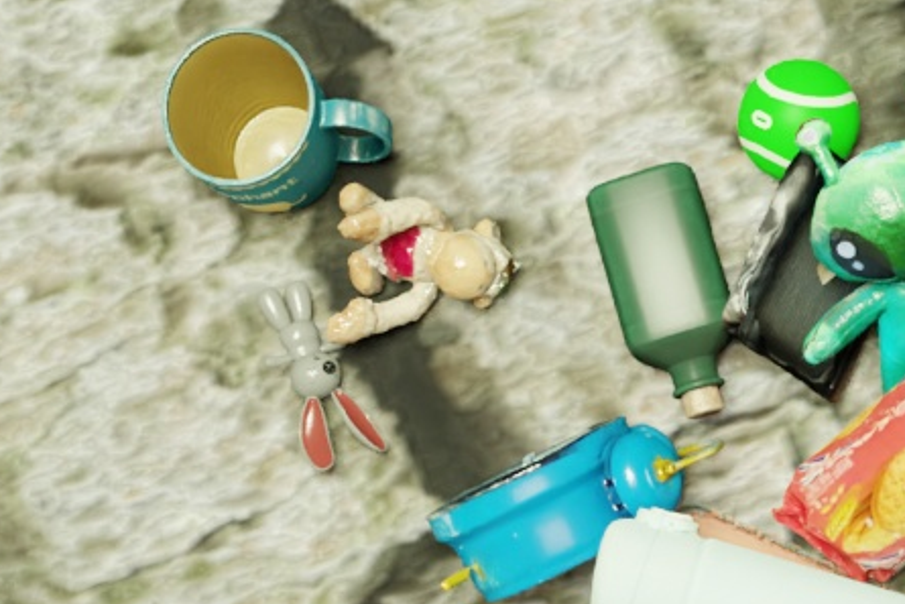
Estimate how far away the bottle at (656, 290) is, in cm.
100.2
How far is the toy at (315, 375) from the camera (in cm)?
103.8
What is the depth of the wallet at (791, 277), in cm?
98.7
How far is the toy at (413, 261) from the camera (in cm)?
102.3
